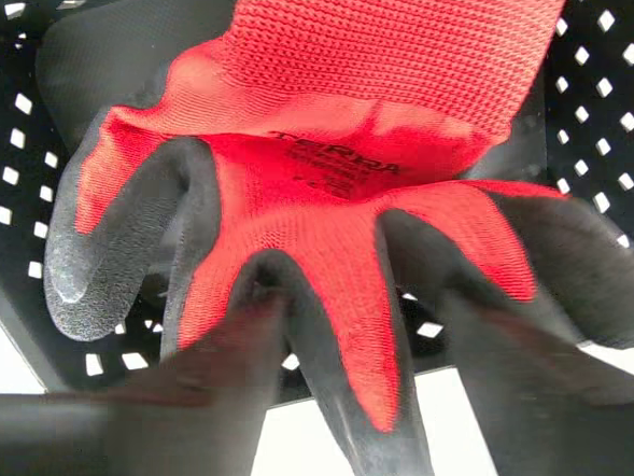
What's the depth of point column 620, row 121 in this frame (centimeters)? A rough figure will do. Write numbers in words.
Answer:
Thirteen centimetres.
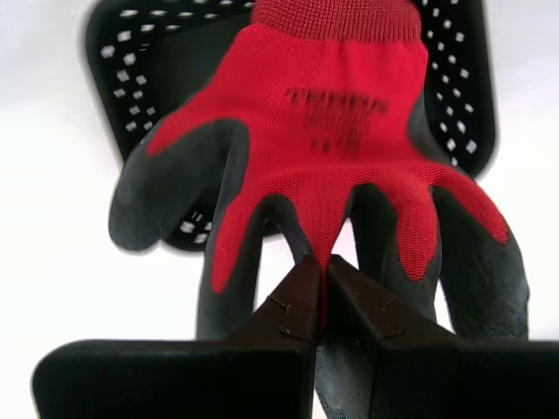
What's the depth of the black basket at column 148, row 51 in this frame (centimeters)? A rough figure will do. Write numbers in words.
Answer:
Twenty-three centimetres.
